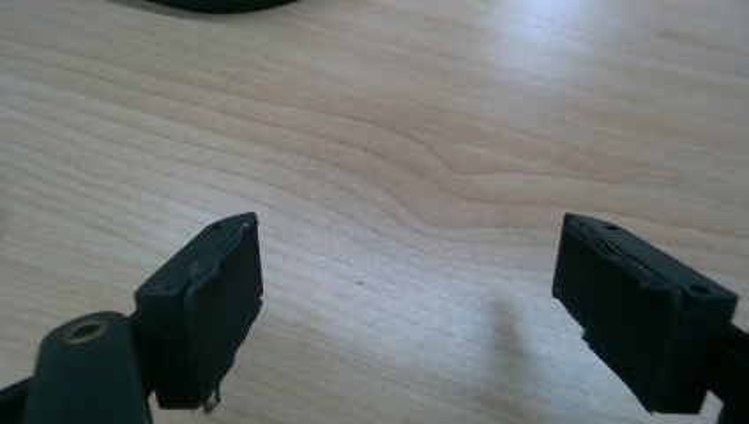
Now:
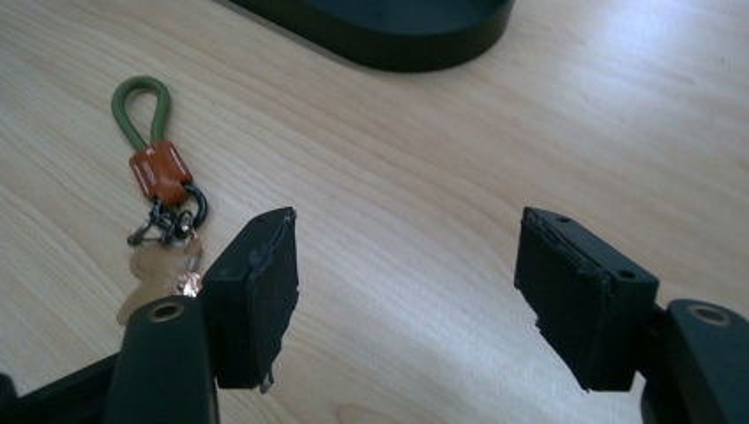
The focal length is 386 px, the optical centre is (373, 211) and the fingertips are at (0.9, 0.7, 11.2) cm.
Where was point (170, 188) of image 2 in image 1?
out of view
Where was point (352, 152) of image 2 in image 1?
[193, 115]
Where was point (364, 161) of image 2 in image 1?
[209, 122]
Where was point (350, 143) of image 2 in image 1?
[190, 105]
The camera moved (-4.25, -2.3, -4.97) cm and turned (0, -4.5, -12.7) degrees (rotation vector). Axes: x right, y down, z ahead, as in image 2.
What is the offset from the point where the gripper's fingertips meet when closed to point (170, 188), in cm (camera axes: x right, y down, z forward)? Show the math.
Match in image 1: out of view, so can't triangulate
Depth by eye ~ 20.0 cm
Right of the camera = (x - centre x) * depth / focal length = (170 - 373) * 20.0 / 386 = -10.5 cm
Down from the camera = (y - centre y) * depth / focal length = (188 - 211) * 20.0 / 386 = -1.2 cm
Offset = (right, down, depth) - fingertips = (-10.5, -1.2, 20.0) - (0.9, 0.7, 11.2) = (-11.4, -1.9, 8.8) cm
Between the fingers? no
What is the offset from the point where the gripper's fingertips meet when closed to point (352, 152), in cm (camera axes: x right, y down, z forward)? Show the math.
Match in image 1: (193, 115)
Lens distortion: small
Corrected for the turn = (193, 115) rotated by (0, 4.5, 12.7) degrees = (253, 85)
Shift in x = 253 - 352 = -99 px
Pixels from centre = 253 - 373 = -120 px
Depth = (focal length * move right - pixels from centre * move ahead) / shift = (386 * (-4.25) - (-120) * (-4.97)) / (-99) = (-1640.5 - 596.4) / (-99) = -2236.9 / (-99) = 22.6 cm
Right of the camera = (x - centre x) * depth / focal length = (352 - 373) * 22.6 / 386 = -1.2 cm
Down from the camera = (y - centre y) * depth / focal length = (152 - 211) * 22.6 / 386 = -3.5 cm
Offset = (right, down, depth) - fingertips = (-1.2, -3.5, 22.6) - (0.9, 0.7, 11.2) = (-2.1, -4.2, 11.4) cm
Between the fingers? no
